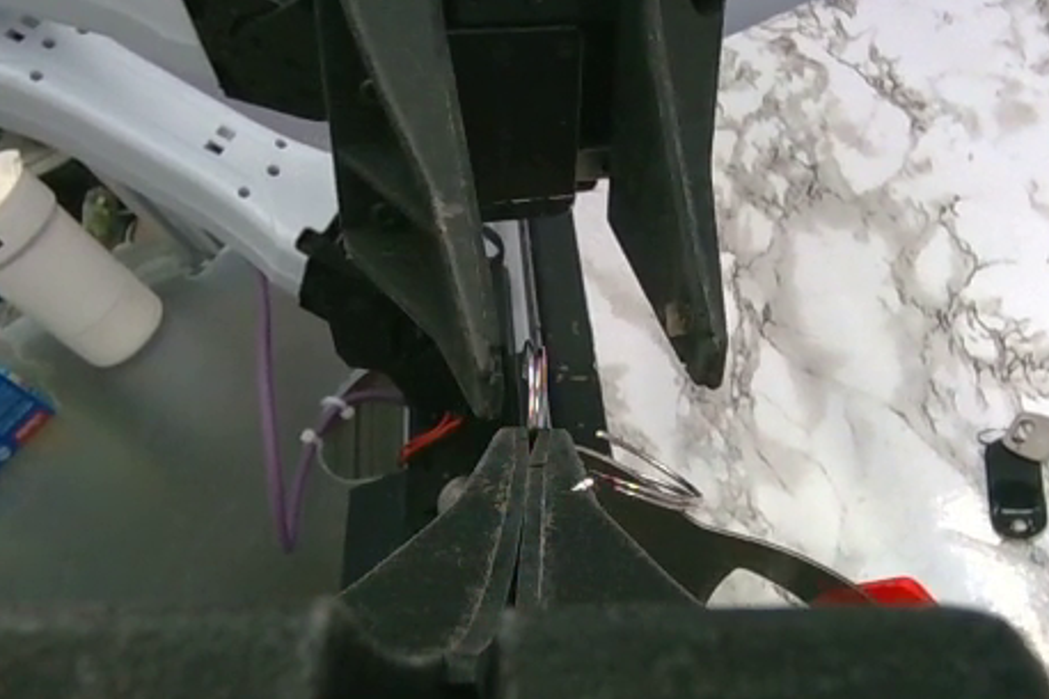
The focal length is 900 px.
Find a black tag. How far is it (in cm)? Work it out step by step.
Pixel: (1015, 477)
Endpoints: (1011, 453), (1021, 539)
Span in pixels = sqrt((1021 - 1011)^2 + (539 - 453)^2) = 87 px
Physical span: about 3.8 cm
Distance from the camera = focal length * physical span / span in pixels = 900 * 3.8 / 87 = 39.3 cm
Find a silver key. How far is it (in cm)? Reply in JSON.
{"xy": [1036, 436], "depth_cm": 39.2}
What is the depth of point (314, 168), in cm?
45.0
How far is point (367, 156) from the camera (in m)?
0.200
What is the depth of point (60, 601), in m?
0.584
